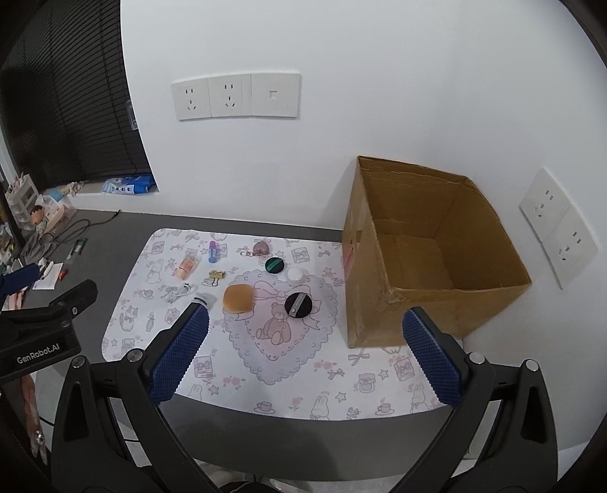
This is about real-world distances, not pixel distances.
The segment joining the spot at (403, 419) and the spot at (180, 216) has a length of 74.0 cm.
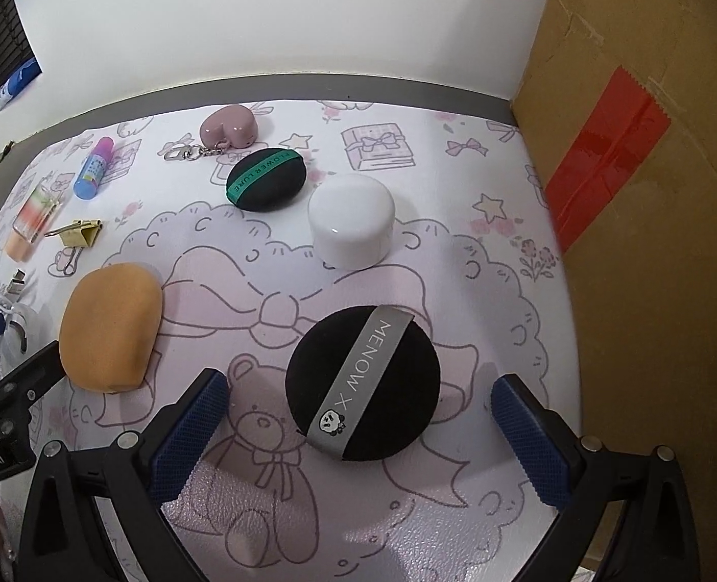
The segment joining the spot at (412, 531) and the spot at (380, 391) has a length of 6.2 cm.
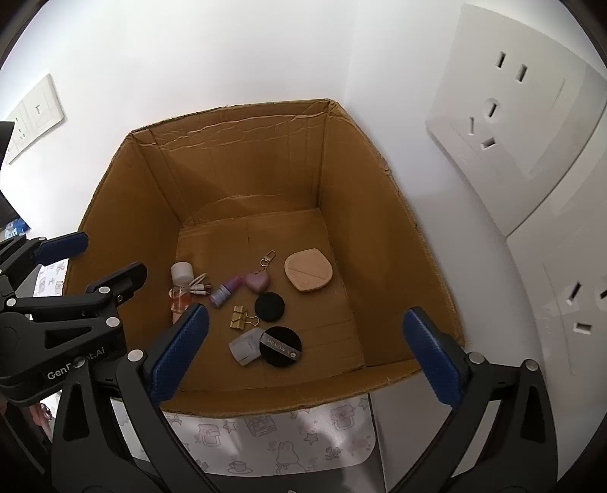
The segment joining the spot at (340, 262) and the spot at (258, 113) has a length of 23.3 cm.
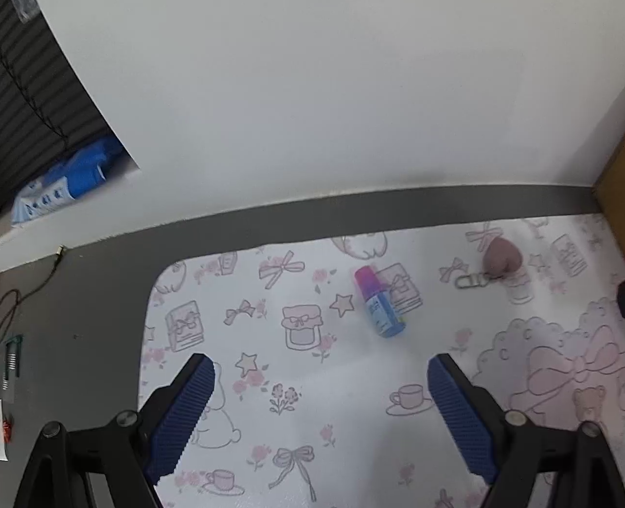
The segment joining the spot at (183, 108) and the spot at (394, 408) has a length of 26.6 cm.
